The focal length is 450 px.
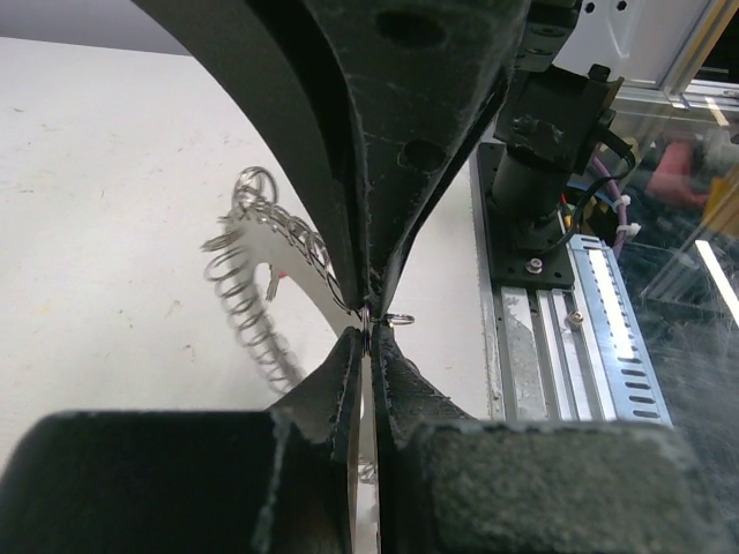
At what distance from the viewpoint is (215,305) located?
13.60 inches

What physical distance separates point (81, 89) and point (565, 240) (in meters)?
0.557

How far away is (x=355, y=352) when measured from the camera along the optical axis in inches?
4.56

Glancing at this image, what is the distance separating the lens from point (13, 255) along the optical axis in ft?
1.189

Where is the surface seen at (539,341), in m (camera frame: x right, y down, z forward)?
(0.131, 0.046, 0.348)

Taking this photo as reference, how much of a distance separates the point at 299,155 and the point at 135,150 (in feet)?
1.468

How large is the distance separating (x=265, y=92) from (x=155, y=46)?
687 mm

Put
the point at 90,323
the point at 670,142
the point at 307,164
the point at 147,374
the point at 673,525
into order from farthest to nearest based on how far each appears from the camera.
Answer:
1. the point at 670,142
2. the point at 90,323
3. the point at 147,374
4. the point at 307,164
5. the point at 673,525

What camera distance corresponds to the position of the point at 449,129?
0.220 feet

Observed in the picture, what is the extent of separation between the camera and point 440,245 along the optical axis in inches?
15.89

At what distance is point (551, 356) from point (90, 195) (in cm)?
42.3

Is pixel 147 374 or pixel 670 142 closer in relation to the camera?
pixel 147 374

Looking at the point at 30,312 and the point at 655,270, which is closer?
the point at 30,312

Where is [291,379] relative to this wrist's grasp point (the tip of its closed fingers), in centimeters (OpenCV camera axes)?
(-5.4, 4.9, 16.1)

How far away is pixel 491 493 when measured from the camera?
0.030 metres

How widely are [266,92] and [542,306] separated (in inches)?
13.41

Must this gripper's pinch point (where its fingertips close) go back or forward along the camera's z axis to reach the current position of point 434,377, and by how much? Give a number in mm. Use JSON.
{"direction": "forward", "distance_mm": 170}

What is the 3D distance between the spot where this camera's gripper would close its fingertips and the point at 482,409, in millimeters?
188

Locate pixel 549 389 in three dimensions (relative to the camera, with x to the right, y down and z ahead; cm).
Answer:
(12.8, 7.7, 32.1)

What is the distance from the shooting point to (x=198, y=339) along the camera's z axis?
1.068ft

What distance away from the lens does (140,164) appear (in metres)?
0.446

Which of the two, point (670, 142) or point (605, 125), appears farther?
point (670, 142)

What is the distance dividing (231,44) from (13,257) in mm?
402

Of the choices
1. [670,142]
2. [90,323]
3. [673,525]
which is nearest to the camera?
[673,525]

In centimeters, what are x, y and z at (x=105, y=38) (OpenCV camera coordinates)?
(-37.0, -34.0, 62.7)

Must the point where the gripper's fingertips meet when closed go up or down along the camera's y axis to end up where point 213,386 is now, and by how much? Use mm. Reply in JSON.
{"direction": "down", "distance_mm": 52}

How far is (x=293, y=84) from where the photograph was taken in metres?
0.067
